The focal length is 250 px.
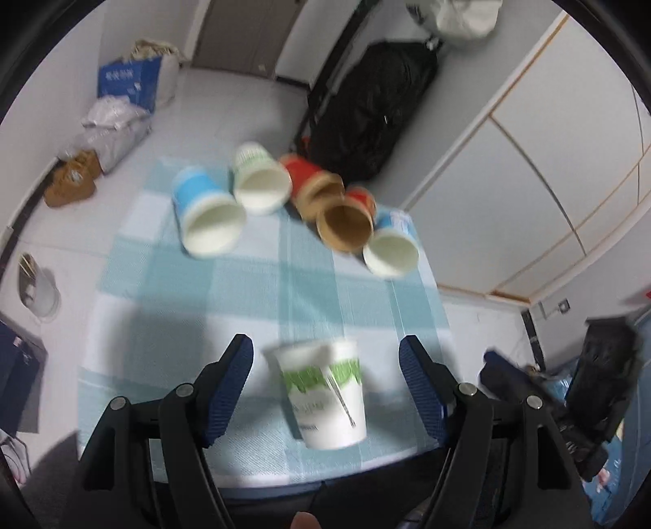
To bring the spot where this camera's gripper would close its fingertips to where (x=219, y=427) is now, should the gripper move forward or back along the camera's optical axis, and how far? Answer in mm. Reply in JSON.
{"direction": "back", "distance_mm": 64}

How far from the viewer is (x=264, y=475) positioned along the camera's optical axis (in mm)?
157

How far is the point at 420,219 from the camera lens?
0.569 m

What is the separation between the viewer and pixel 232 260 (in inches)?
10.20

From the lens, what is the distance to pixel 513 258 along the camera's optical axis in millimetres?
762

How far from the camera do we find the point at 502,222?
0.587 metres

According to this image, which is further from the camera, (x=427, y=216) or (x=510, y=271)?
(x=510, y=271)

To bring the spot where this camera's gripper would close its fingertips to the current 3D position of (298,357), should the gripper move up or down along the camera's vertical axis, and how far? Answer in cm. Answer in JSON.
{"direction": "down", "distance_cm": 2.4}

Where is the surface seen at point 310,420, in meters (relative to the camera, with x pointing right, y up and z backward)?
(-0.011, -0.104, -0.162)

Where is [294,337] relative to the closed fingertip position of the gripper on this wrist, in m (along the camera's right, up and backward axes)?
(-0.030, -0.024, -0.113)

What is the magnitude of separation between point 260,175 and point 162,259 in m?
0.152

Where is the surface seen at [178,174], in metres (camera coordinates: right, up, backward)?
(-0.205, 0.144, -0.285)

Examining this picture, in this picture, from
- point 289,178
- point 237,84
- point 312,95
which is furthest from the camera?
point 312,95

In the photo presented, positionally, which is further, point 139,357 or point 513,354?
point 513,354

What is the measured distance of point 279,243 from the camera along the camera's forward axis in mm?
299

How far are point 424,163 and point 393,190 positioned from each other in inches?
4.48

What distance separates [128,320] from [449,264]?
2.783 ft

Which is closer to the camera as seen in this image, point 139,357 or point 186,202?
point 139,357

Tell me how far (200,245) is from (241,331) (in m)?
0.103

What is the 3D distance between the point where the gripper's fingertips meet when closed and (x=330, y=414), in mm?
71

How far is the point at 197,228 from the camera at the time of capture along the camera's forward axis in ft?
0.787

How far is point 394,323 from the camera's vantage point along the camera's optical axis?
0.994 feet

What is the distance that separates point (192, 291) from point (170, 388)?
96 mm

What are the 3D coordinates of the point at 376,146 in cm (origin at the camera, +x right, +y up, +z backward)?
(12.1, 31.0, -52.7)

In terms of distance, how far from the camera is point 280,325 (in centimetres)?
24.4

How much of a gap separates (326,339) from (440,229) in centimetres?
50.4

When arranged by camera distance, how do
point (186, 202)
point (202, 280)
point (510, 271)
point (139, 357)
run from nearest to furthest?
1. point (139, 357)
2. point (186, 202)
3. point (202, 280)
4. point (510, 271)
